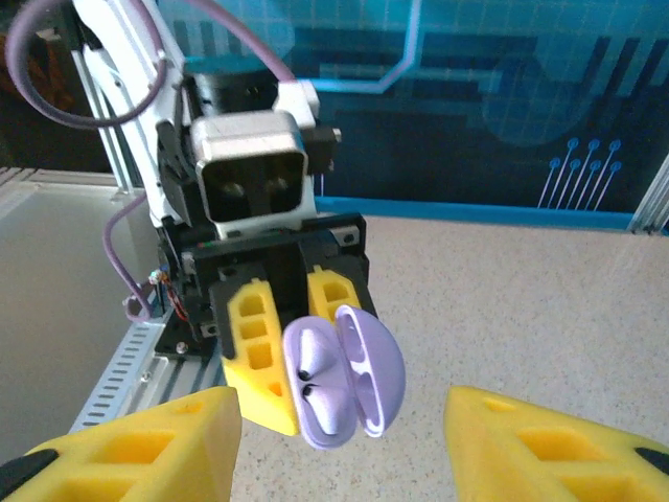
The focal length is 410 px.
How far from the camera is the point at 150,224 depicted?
2.362ft

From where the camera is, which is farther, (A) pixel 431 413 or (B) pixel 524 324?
(B) pixel 524 324

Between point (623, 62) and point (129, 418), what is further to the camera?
point (623, 62)

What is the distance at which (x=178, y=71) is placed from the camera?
34.0 centimetres

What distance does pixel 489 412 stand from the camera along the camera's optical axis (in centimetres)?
7.5

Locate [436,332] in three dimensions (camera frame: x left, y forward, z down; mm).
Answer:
(-133, 544, 102)

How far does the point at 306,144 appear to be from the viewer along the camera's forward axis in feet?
0.565

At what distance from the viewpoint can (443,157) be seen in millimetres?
761

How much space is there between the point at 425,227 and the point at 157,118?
0.496 meters

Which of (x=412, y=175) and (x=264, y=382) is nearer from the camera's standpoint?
(x=264, y=382)

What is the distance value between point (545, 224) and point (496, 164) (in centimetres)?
14.9

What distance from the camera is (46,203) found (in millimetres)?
758

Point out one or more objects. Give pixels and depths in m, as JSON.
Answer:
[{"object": "case", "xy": [332, 418], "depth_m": 0.143}]

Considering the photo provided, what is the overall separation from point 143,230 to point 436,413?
0.556 metres

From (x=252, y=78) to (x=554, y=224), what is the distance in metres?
0.722

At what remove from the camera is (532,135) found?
2.371 feet

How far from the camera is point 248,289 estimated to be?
0.595ft

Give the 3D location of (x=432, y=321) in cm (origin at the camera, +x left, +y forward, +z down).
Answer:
(-13.1, 55.9, 9.1)
